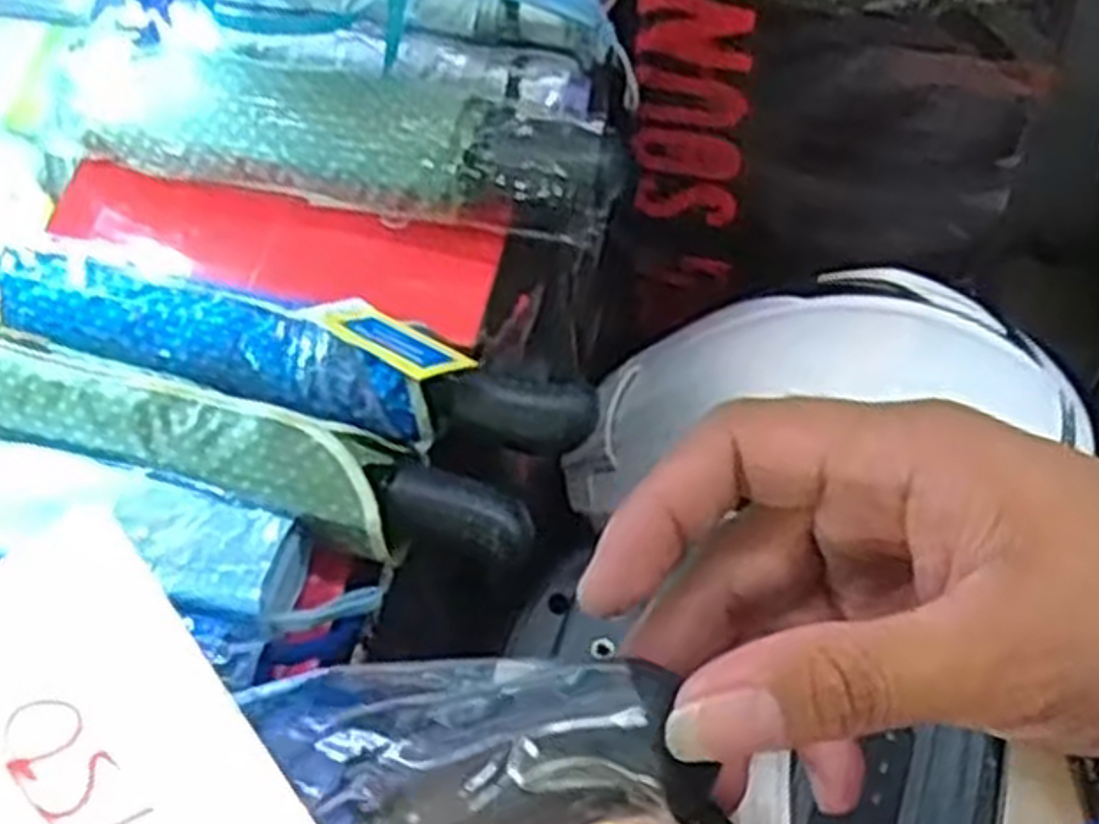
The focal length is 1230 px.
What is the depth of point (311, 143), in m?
0.58
